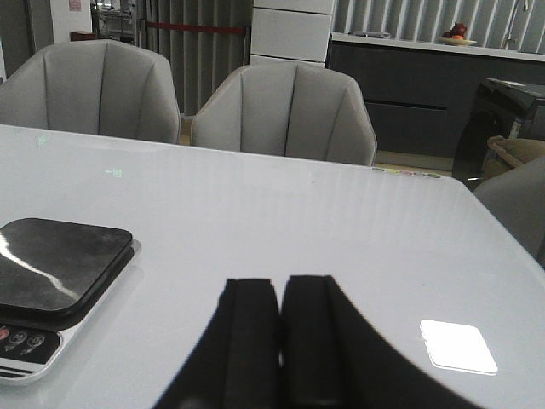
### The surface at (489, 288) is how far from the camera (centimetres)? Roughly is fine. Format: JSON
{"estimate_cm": 50}

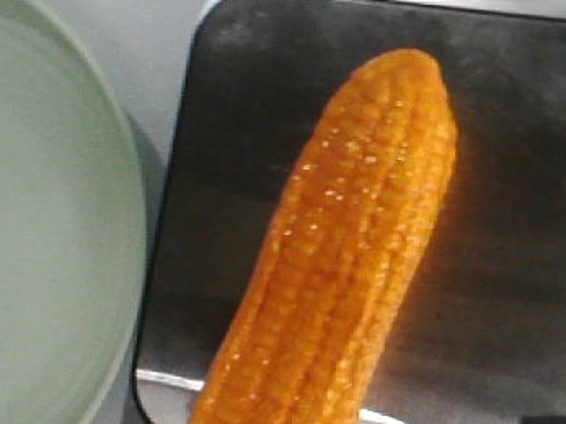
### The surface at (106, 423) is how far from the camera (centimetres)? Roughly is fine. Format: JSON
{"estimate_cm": 28}

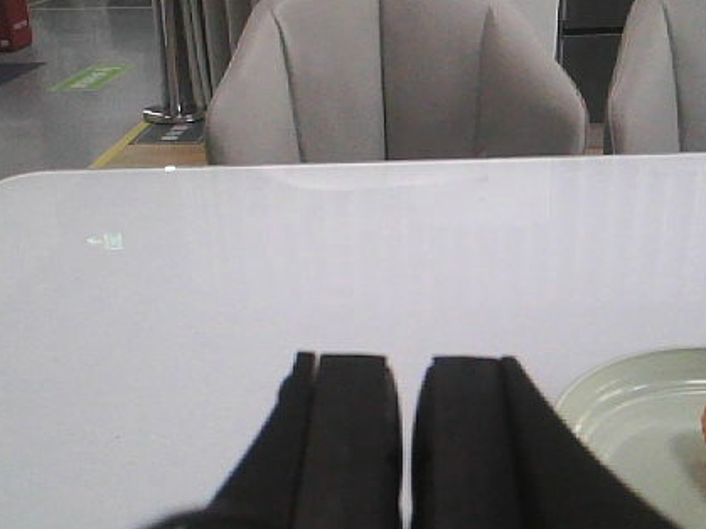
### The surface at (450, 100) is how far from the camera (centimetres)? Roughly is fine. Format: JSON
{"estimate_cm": 112}

